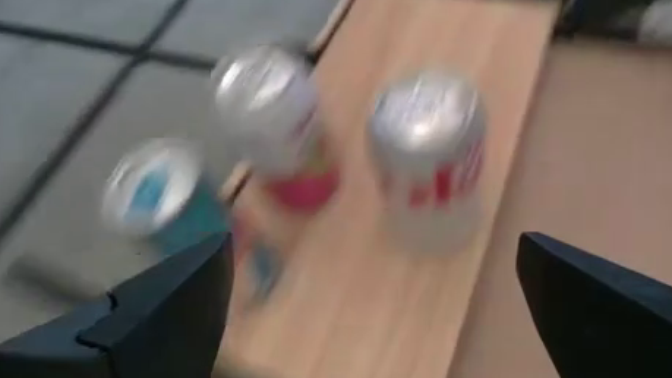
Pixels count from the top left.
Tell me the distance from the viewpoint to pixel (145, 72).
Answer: approx. 186.7 cm
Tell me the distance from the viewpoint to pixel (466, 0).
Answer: approx. 43.2 cm
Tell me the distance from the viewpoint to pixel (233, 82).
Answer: approx. 25.6 cm
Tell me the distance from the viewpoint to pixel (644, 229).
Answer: approx. 34.0 cm
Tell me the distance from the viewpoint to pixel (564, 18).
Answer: approx. 44.7 cm
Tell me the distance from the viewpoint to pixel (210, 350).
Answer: approx. 9.3 cm
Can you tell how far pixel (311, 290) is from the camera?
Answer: approx. 31.9 cm
